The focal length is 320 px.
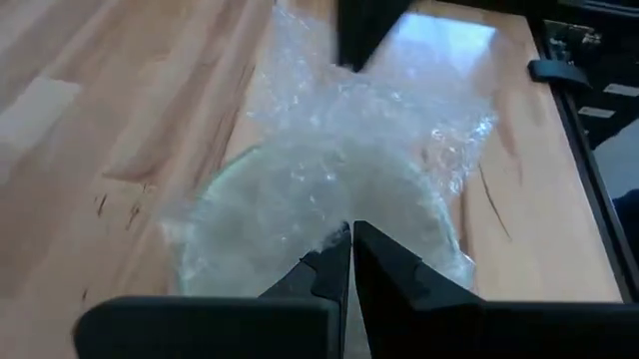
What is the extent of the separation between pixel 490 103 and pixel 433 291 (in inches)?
10.71

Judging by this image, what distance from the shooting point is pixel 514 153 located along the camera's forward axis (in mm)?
257

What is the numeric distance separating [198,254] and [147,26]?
0.284 metres

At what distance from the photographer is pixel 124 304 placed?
35mm

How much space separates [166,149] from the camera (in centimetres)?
23.0

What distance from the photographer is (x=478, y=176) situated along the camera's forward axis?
243mm

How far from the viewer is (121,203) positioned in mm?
206

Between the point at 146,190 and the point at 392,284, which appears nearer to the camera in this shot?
the point at 392,284

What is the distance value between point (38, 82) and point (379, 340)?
12.45 inches

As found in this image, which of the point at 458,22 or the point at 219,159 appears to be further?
the point at 458,22

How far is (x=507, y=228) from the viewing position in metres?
0.224

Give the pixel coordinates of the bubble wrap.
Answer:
[339, 189]

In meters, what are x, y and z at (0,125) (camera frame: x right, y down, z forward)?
(-0.229, -0.041, 0.228)

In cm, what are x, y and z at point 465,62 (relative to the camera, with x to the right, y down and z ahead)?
(13.8, -11.7, 31.0)

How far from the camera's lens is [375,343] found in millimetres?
80

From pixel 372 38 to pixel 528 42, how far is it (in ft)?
0.993

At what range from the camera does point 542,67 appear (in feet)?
1.004

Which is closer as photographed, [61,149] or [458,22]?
[61,149]
